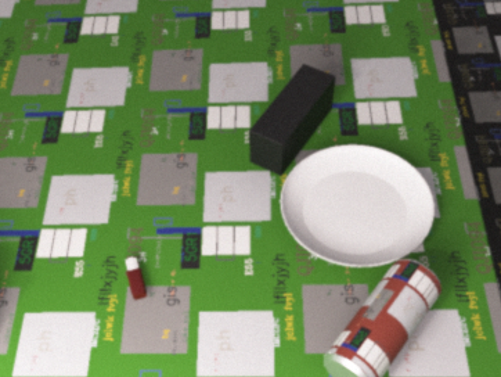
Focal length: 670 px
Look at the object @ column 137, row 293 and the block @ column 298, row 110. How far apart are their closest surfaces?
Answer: 7.3 inches
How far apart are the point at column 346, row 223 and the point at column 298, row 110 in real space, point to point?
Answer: 5.6 inches
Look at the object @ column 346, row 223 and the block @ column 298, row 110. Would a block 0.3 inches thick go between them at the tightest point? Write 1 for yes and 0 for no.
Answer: 1
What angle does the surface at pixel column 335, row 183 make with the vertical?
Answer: 90 deg
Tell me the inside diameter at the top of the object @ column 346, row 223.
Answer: 6.4 inches
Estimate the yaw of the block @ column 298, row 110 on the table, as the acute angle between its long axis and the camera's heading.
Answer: 33 deg
